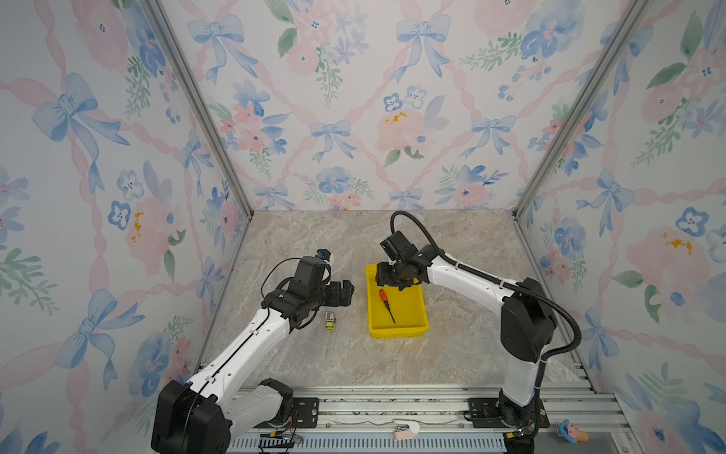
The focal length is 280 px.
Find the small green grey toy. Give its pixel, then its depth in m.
(330, 318), 0.889 m
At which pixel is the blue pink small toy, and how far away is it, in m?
(565, 429), 0.707 m
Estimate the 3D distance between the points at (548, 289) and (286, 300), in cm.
96.0
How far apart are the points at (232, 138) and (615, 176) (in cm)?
119.7
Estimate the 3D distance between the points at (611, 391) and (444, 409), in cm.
47.0
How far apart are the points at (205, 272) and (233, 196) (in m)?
0.352
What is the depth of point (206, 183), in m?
0.927
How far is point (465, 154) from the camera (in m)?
1.047
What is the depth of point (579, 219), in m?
0.921
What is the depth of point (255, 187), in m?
1.165
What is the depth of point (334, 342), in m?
0.879
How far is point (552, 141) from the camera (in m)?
0.989
